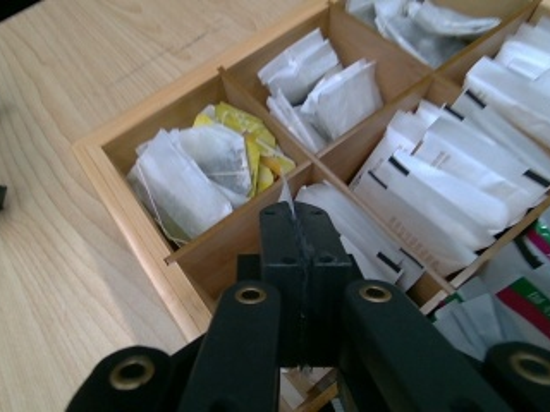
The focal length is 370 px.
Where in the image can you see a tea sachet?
[287, 194]

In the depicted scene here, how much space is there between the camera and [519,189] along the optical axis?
0.474 feet

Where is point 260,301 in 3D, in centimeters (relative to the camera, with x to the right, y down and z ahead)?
(-0.3, 1.8, 6.9)

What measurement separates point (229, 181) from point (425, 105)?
0.10m

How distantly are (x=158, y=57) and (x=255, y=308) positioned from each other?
0.29 m

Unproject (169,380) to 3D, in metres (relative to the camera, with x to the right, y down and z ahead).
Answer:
(-0.016, 0.026, 0.054)

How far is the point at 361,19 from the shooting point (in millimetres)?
199

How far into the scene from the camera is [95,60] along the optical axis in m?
0.31

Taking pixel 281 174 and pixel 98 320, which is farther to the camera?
pixel 98 320

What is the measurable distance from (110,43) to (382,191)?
0.28m

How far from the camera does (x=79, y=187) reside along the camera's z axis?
0.25 m

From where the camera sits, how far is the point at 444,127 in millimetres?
154

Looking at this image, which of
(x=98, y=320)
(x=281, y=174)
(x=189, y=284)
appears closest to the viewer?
(x=189, y=284)

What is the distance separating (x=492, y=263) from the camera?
0.13 meters

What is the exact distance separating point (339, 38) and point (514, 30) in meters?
0.08

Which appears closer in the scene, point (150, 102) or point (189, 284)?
point (189, 284)

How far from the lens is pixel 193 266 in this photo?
0.483ft

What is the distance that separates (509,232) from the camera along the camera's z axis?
5.21 inches
